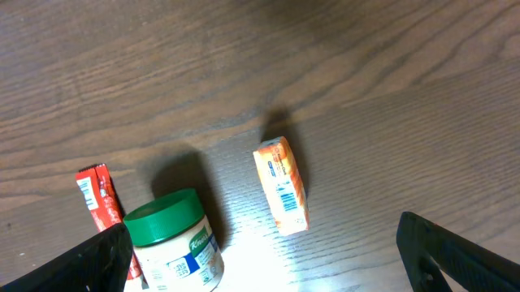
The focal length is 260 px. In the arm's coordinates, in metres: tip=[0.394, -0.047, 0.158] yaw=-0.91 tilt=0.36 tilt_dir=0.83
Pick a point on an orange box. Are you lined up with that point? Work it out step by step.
Orange box: at (275, 161)
Where the gripper would land: (266, 178)
Offset right in the image: about 0.006 m
Offset up in the image: about 0.013 m
Image right, in the arm's axes = (cos(yaw), sin(yaw)) = (cos(-0.91), sin(-0.91)) = (0.614, -0.790)
Image up, in the arm's axes = (-sin(yaw), cos(yaw)) = (0.790, 0.614)
Move = offset right * image right + offset up * image up = 0.006 * (0.614, -0.790) + 0.013 * (0.790, 0.614) = (0.014, 0.003) m
Target = tip + move = (0.394, -0.047) + (0.014, 0.003) = (0.408, -0.044) m
Length of the move = sqrt(0.014^2 + 0.003^2) = 0.014 m
Lined up (within 0.02 m)? 0.014 < 0.02, so yes
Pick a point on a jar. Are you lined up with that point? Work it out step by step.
Jar: at (175, 247)
Where the gripper would land: (266, 178)
Offset right in the image: about -0.071 m
Offset up in the image: about -0.056 m
Image right, in the arm's axes = (cos(yaw), sin(yaw)) = (cos(-0.91), sin(-0.91)) = (0.614, -0.790)
Image up, in the arm's axes = (-sin(yaw), cos(yaw)) = (0.790, 0.614)
Move = offset right * image right + offset up * image up = -0.071 * (0.614, -0.790) + (-0.056) * (0.790, 0.614) = (-0.088, 0.022) m
Target = tip + move = (0.394, -0.047) + (-0.088, 0.022) = (0.306, -0.025) m
Length of the move = sqrt((-0.088)^2 + 0.022^2) = 0.091 m
Lined up (within 0.02 m)? 0.091 >= 0.02, so no
